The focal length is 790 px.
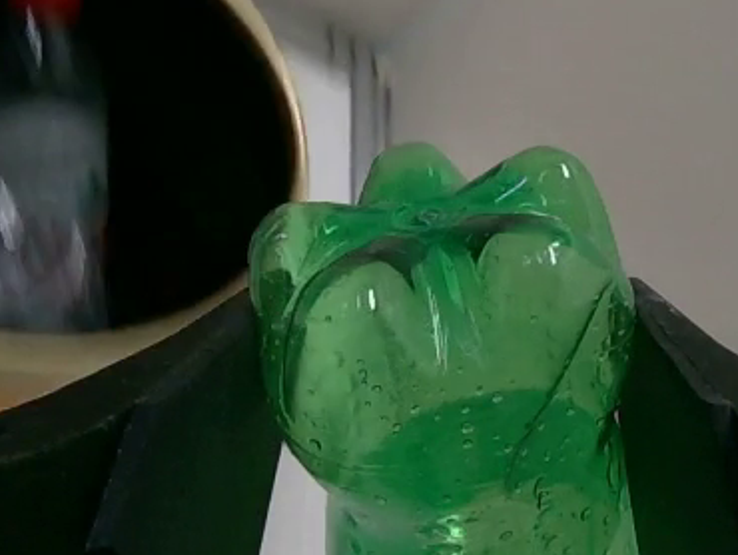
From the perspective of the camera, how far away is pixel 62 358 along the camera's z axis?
27.0cm

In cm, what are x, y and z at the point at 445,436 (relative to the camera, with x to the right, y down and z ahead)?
(1.0, 2.1, 10.5)

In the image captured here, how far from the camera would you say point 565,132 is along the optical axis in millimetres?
632

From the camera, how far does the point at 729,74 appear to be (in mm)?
514

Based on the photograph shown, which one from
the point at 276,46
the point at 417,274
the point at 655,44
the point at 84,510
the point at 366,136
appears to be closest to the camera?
the point at 84,510

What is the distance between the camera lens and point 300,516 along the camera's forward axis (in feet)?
2.026

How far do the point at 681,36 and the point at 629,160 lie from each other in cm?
10.3

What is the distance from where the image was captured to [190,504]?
10.1 cm

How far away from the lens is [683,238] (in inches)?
20.27

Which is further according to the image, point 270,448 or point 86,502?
point 270,448

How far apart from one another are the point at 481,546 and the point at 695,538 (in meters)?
0.034

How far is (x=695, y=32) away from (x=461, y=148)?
0.255 meters

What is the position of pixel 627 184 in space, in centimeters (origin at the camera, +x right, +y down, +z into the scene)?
(19.3, -6.9, 56.5)

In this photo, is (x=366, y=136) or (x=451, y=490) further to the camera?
(x=366, y=136)

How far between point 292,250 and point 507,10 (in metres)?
0.688

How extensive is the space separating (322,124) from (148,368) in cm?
69.4

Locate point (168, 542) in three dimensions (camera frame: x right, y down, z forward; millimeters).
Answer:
(-22, 29, 96)

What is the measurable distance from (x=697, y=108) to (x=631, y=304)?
470 mm

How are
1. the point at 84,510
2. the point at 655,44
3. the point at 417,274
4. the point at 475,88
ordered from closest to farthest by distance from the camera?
the point at 84,510 < the point at 417,274 < the point at 655,44 < the point at 475,88

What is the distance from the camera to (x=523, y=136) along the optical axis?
2.213ft

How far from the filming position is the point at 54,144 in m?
0.414

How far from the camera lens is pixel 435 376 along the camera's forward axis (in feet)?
0.336

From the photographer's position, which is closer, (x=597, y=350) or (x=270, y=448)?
(x=597, y=350)
